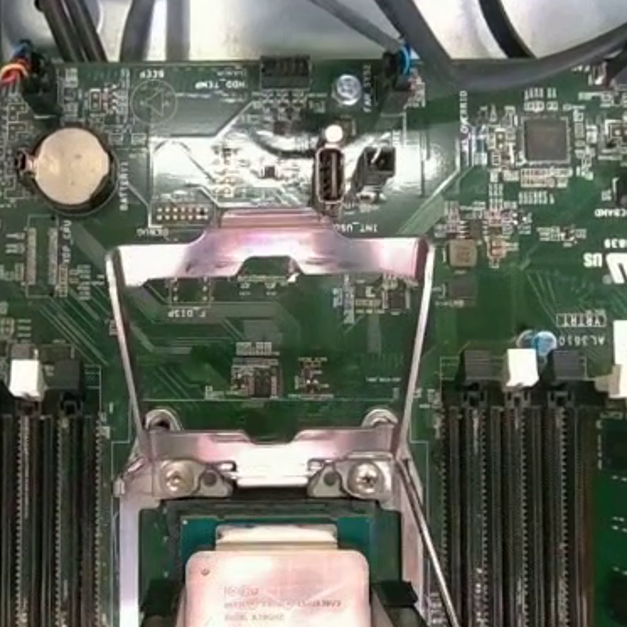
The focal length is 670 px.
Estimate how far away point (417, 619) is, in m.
0.132
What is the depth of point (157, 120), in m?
0.175
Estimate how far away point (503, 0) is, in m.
0.188
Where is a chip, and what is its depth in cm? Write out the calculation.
Pixel: (545, 135)
Edges: (523, 140), (568, 140)
Span in pixels = 568 − 523 = 45 px
Actual span ≈ 1.2 cm
Depth = focal length × actual span ÷ span in pixels = 670 × 1.2 ÷ 45 = 17.9 cm
